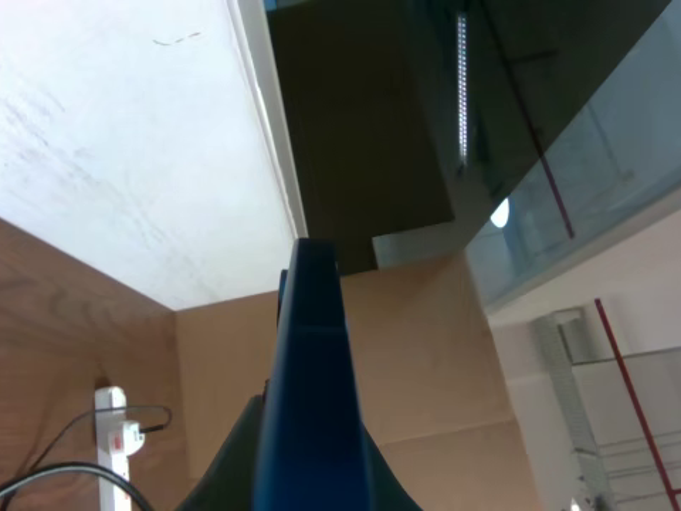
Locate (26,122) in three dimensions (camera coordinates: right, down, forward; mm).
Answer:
(-291, -123, 401)

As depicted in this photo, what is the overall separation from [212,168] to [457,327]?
76.9 centimetres

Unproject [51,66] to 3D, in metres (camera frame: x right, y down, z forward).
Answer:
(-0.230, -0.151, 0.347)

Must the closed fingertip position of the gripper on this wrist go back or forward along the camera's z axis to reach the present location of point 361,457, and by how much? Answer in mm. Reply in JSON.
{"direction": "back", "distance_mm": 35}

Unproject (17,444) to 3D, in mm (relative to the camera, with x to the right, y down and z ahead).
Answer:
(-380, 224, 509)

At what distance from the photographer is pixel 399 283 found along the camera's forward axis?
1.164 metres

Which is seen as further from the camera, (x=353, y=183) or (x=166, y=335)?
(x=166, y=335)

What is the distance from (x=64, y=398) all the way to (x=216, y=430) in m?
0.519

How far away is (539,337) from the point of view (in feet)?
11.443

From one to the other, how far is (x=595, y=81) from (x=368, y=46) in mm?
377

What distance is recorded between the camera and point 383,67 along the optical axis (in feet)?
1.869

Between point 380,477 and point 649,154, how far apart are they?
159.4 cm

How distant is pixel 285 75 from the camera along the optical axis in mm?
547

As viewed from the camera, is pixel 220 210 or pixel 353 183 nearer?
pixel 220 210

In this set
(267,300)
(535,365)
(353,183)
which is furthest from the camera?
(535,365)

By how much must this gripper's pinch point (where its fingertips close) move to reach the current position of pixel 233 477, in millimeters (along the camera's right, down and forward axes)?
(-6, -3, -33)

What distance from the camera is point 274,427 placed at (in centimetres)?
6.3

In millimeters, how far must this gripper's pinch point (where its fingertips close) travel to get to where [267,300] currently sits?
1094

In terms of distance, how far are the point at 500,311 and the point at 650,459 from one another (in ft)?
3.852

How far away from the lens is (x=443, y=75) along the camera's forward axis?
61.3cm

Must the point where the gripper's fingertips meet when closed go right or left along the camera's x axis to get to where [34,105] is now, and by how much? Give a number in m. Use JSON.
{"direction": "left", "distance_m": 0.260}

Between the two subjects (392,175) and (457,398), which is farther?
(457,398)

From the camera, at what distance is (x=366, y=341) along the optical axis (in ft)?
3.694

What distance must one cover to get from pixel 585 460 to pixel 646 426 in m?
0.467

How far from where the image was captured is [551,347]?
11.051 ft

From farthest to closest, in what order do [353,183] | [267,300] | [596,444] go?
[596,444] → [267,300] → [353,183]

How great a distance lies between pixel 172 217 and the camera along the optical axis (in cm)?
65.1
